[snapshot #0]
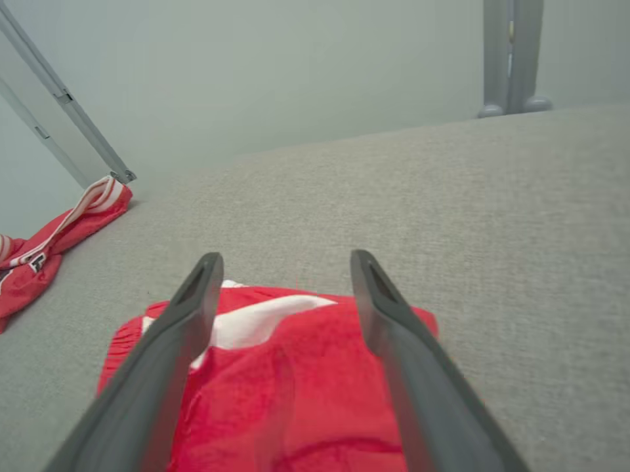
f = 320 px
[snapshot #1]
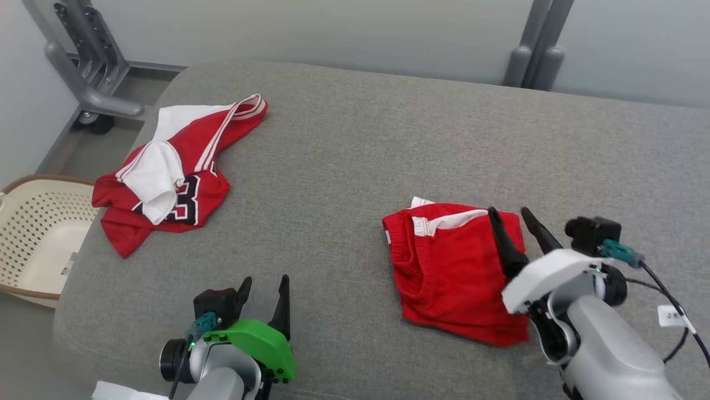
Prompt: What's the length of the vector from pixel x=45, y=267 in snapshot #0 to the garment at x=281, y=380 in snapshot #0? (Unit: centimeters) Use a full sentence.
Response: The 3D distance between pixel x=45, y=267 in snapshot #0 and the garment at x=281, y=380 in snapshot #0 comes to 35.7 centimeters.

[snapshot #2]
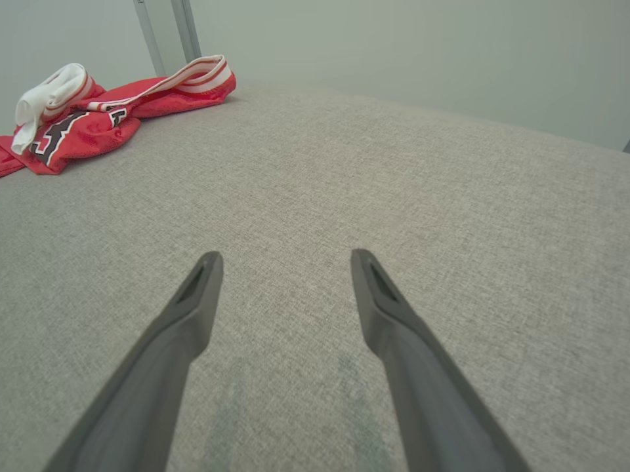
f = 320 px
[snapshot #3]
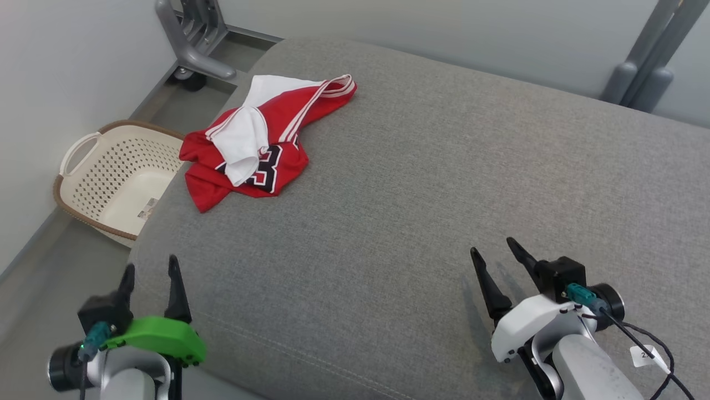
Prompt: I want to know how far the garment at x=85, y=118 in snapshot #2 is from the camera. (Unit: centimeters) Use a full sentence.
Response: In camera coordinates, the garment at x=85, y=118 in snapshot #2 has a depth of 28.5 centimeters.

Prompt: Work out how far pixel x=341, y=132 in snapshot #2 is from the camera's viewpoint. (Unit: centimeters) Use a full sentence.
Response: Pixel x=341, y=132 in snapshot #2 has a depth from the camera of 29.8 centimeters.

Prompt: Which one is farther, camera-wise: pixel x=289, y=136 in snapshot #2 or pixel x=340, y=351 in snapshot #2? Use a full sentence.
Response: Between pixel x=289, y=136 in snapshot #2 and pixel x=340, y=351 in snapshot #2, the more distant from the lens is pixel x=289, y=136 in snapshot #2.

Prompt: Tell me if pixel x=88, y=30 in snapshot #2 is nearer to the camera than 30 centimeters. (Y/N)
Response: N

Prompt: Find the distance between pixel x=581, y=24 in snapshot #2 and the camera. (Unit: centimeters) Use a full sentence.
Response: In camera coordinates, pixel x=581, y=24 in snapshot #2 has a depth of 45.7 centimeters.

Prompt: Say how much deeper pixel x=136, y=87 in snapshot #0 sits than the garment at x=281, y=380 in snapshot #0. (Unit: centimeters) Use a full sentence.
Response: Measured from the camera, pixel x=136, y=87 in snapshot #0 sits behind the garment at x=281, y=380 in snapshot #0 by 58.0 centimeters.

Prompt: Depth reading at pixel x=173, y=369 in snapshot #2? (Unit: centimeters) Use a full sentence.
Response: The camera depth at pixel x=173, y=369 in snapshot #2 is 7.0 centimeters.

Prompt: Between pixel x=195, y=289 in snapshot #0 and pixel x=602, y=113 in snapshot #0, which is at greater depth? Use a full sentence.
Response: Between pixel x=195, y=289 in snapshot #0 and pixel x=602, y=113 in snapshot #0, the one lying at greater depth is pixel x=602, y=113 in snapshot #0.

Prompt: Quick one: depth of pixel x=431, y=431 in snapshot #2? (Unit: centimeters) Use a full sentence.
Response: Pixel x=431, y=431 in snapshot #2 is at a depth of 6.1 centimeters.

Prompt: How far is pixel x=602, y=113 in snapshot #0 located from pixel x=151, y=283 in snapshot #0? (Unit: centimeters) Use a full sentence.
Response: Measured point to point, pixel x=602, y=113 in snapshot #0 and pixel x=151, y=283 in snapshot #0 are 39.2 centimeters apart.

